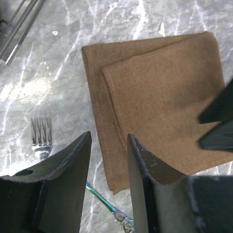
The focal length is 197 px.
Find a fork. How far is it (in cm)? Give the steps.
Pixel: (42, 135)
Edges: (32, 138), (52, 137)
Apparent size = sqrt((52 - 32)**2 + (138 - 137)**2) = 20 px
True size ~ 2.8 cm
Distance = focal length * true size / apparent size = 197 * 2.8 / 20 = 27.6 cm
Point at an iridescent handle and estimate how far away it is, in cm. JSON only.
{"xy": [102, 198], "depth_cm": 31.9}
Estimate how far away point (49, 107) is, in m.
0.285
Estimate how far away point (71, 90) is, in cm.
29.4
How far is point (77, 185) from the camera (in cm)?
10.6
